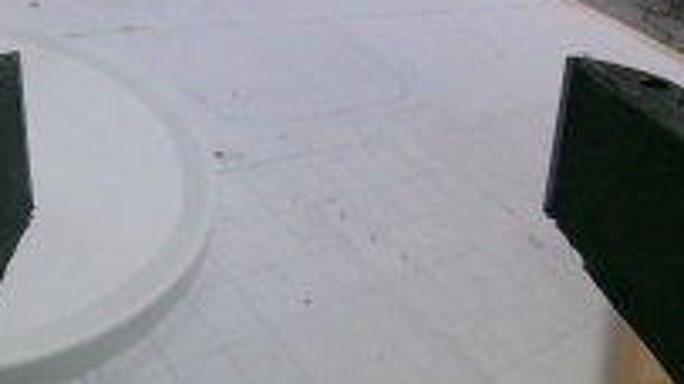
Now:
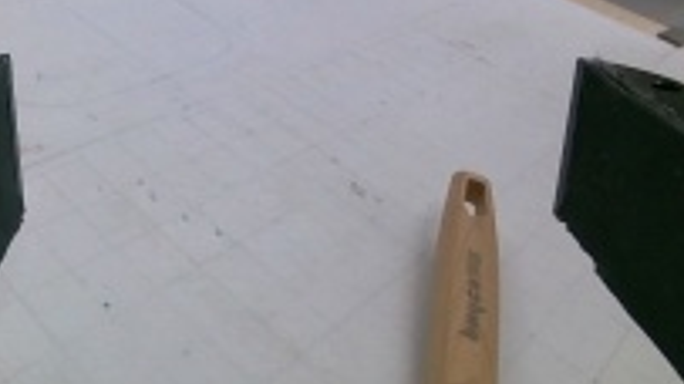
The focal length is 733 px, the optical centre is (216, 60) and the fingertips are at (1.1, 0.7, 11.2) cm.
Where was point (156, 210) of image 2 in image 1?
[346, 227]
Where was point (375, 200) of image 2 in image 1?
[553, 254]
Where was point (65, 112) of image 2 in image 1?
[260, 129]
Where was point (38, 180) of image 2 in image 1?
[237, 184]
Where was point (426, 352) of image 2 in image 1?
out of view
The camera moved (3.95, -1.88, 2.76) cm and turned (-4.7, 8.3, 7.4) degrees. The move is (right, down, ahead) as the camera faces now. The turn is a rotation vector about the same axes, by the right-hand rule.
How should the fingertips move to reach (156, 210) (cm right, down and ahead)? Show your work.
In image 1: (346, 227)
Lens distortion: small
Without the rotation = (346, 227) rotated by (4.7, -8.3, -7.4) degrees = (254, 152)
Disparity in x = 254 - 156 = 98 px
Pixels from centre = 254 - 216 = 38 px
Depth = (focal length * move right - pixels from centre * move ahead) / disparity = (733 * 3.95 - 38 * 2.76) / 98 = (2895.35 - 104.88) / 98 = 2790.47 / 98 = 28.5 cm
Right of the camera = (x - centre x) * depth / focal length = (156 - 216) * 28.5 / 733 = -2.3 cm
Down from the camera = (y - centre y) * depth / focal length = (210 - 60) * 28.5 / 733 = 5.8 cm
From the fingertips = (right, down, depth) - fingertips = (-2.3, 5.8, 28.5) - (1.1, 0.7, 11.2) = (-3.4, 5.1, 17.3) cm
Between the fingers? no
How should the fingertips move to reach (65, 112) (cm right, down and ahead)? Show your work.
In image 1: (260, 129)
Lens distortion: small
Without the rotation = (260, 129) rotated by (4.7, -8.3, -7.4) degrees = (159, 69)
Disparity in x = 159 - 65 = 94 px
Pixels from centre = 159 - 216 = -57 px
Depth = (focal length * move right - pixels from centre * move ahead) / disparity = (733 * 3.95 - (-57) * 2.76) / 94 = (2895.35 - (-157.32)) / 94 = 3052.67 / 94 = 32.5 cm
Right of the camera = (x - centre x) * depth / focal length = (65 - 216) * 32.5 / 733 = -6.7 cm
Down from the camera = (y - centre y) * depth / focal length = (112 - 60) * 32.5 / 733 = 2.3 cm
From the fingertips = (right, down, depth) - fingertips = (-6.7, 2.3, 32.5) - (1.1, 0.7, 11.2) = (-7.8, 1.6, 21.3) cm
Between the fingers? no
